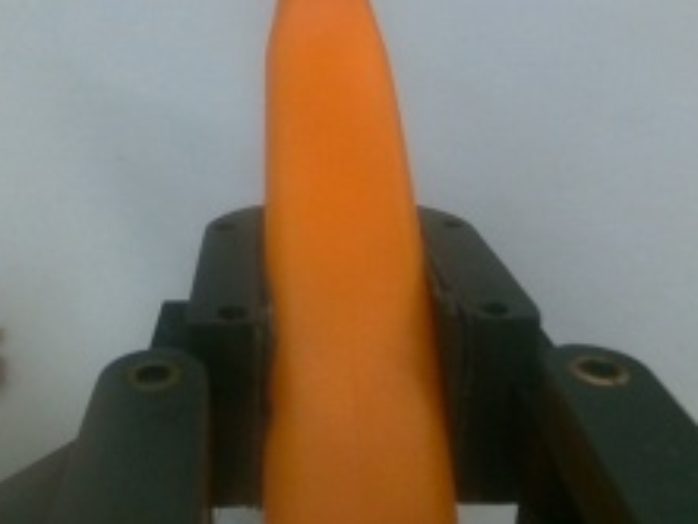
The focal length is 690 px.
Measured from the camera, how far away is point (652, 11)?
0.925ft

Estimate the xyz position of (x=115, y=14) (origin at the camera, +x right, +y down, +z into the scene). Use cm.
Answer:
(-8.6, -9.1, 24.0)

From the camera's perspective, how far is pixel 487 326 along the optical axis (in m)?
0.078

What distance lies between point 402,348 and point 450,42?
0.195 meters

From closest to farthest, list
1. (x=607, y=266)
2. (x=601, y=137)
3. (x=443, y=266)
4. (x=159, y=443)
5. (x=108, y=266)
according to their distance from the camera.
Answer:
(x=159, y=443)
(x=443, y=266)
(x=108, y=266)
(x=607, y=266)
(x=601, y=137)

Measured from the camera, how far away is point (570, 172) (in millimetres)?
224

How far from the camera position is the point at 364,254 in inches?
3.64

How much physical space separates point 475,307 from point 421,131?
0.153 metres

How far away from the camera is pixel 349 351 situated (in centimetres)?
8.4

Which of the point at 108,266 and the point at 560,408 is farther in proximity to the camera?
the point at 108,266

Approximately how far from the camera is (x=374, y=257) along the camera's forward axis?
0.092 m

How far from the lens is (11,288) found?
0.171m

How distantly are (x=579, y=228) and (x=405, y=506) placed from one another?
6.04 inches

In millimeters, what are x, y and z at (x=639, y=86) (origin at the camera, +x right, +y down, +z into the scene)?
(102, -63, 253)

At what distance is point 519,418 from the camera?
8.0 cm

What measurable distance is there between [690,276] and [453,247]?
137 millimetres

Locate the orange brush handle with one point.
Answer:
(336, 83)

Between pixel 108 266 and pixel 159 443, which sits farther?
pixel 108 266
